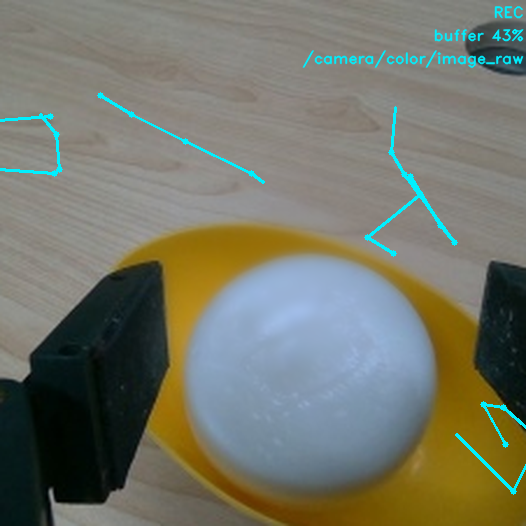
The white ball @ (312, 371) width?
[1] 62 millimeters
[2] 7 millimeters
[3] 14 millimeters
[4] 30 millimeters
1
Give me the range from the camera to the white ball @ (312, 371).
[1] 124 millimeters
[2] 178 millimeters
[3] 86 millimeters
1
